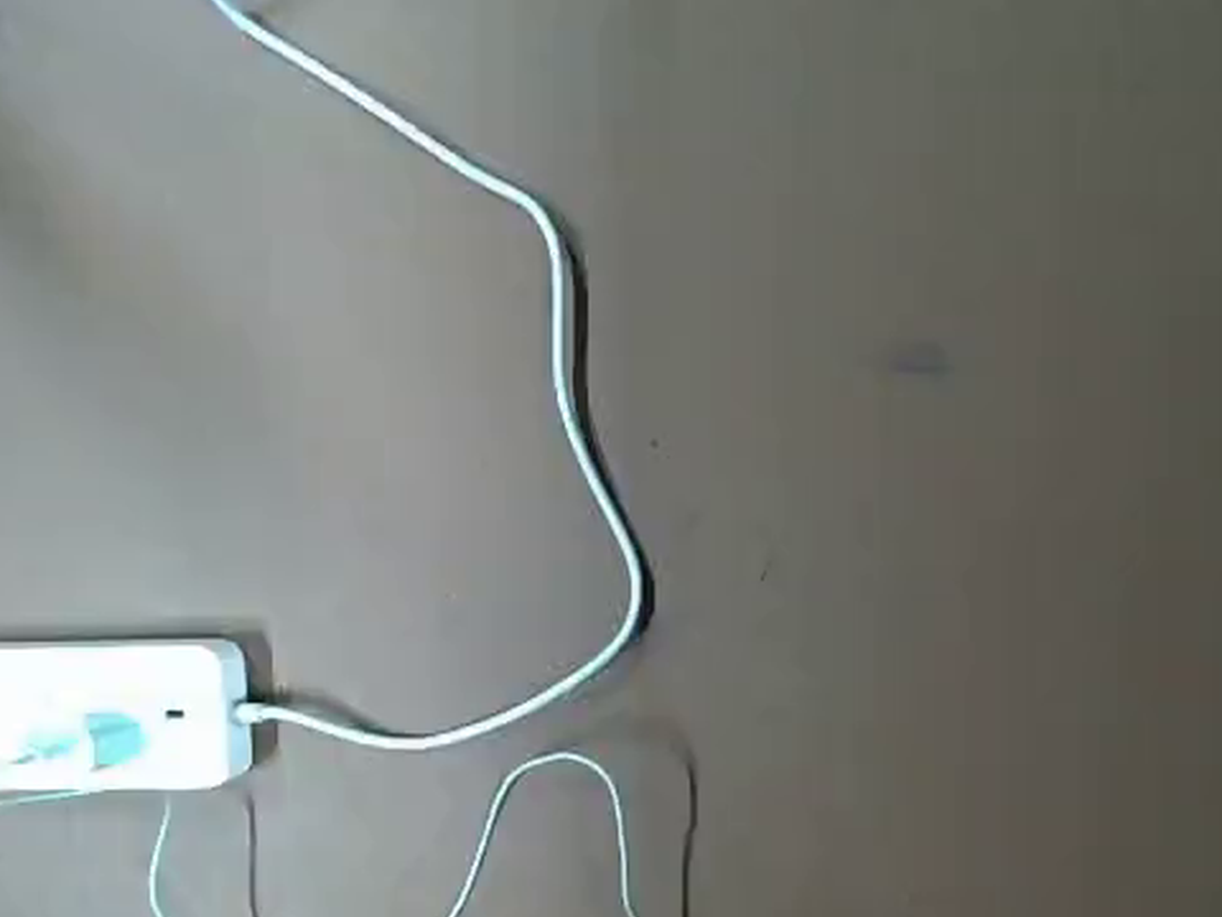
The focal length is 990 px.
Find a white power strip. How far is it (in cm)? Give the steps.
Pixel: (103, 714)
Edges: (91, 642), (95, 789)
Apparent size = √((95 − 91)² + (789 − 642)²) = 147 px
Real size ≈ 9.0 cm
Depth = focal length × real size ÷ apparent size = 990 × 9.0 ÷ 147 = 60.6 cm
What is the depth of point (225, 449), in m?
0.594
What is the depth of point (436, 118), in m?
0.568
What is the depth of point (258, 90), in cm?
56.9
